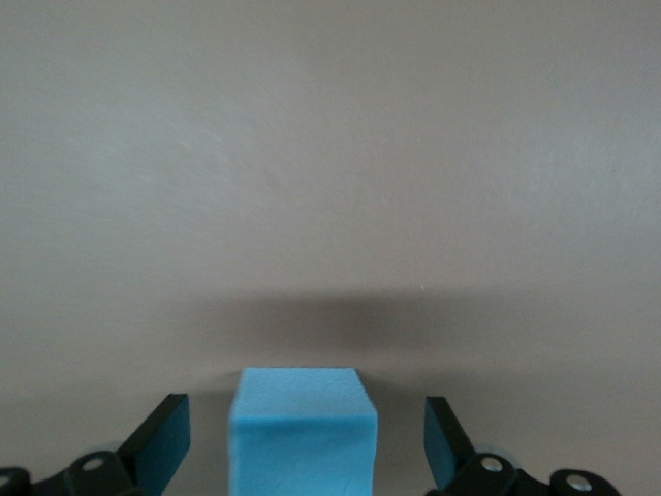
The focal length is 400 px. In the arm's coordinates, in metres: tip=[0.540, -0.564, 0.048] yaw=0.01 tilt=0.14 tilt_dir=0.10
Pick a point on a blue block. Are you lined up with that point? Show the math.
Blue block: pixel (303, 426)
Going straight down, the gripper lands at: (308, 403)
Error right in the image ≈ -0.003 m
Error up in the image ≈ 0.001 m
Image right, in the arm's axes = (cos(yaw), sin(yaw)) = (cos(0.01), sin(0.01)) = (1.000, 0.010)
Image up, in the arm's axes = (-sin(yaw), cos(yaw)) = (-0.010, 1.000)
Move = error right × image right + error up × image up = -0.003 × (1.000, 0.010) + 0.001 × (-0.010, 1.000) = (-0.003, 0.001) m
Goal = tip + move = (0.540, -0.564) + (-0.003, 0.001) = (0.537, -0.563) m
Distance to move = √((-0.003)² + 0.001²) = 0.003 m
Lined up (within 0.02 m)? 0.003 < 0.02, so yes
